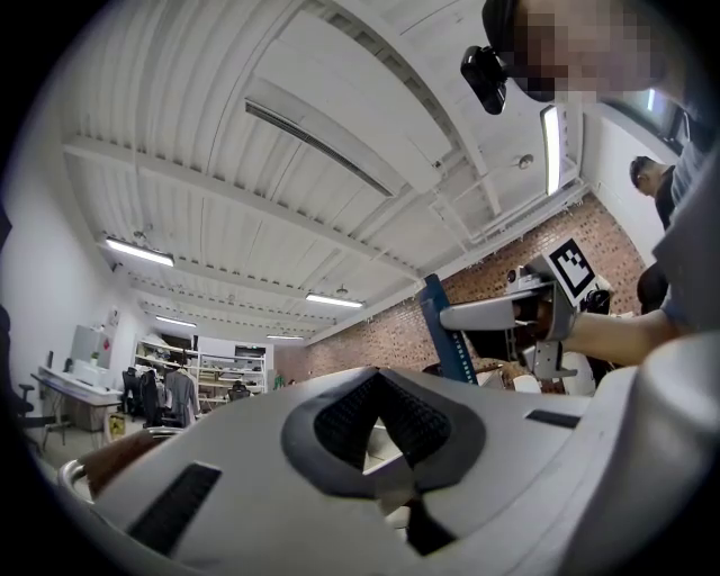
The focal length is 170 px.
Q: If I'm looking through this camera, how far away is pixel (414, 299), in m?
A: 3.243 m
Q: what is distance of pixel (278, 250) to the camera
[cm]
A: 223.4 cm
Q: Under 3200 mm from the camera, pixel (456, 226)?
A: yes
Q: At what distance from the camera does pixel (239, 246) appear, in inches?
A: 79.6 in
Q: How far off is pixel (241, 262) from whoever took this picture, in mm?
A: 2314 mm
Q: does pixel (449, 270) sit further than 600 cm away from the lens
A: no
